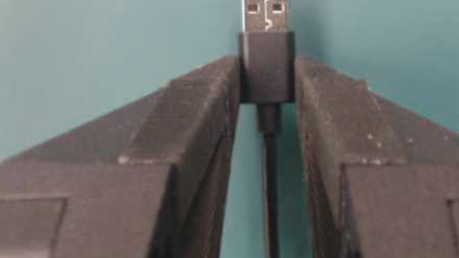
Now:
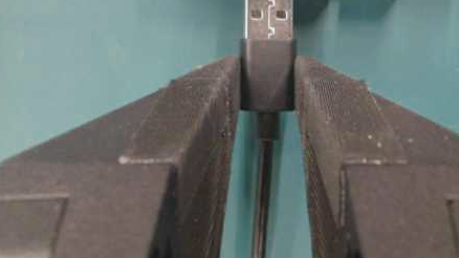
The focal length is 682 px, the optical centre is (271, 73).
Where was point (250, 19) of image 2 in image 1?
moved
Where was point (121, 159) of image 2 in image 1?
on the gripper
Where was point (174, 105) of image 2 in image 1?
on the gripper
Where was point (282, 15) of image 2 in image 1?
moved
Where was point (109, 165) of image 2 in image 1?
on the gripper
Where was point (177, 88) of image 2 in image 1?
on the gripper
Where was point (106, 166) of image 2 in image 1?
on the gripper
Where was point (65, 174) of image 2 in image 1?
on the gripper
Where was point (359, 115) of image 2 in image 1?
on the gripper
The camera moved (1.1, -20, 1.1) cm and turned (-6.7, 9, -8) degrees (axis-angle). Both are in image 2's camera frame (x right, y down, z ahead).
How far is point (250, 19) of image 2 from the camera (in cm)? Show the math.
In image 1: it moved, so can't triangulate
Depth by eye ≈ 17.8 cm
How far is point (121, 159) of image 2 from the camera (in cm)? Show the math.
In image 1: it moves with the camera, so can't triangulate
Depth by eye ≈ 8.6 cm
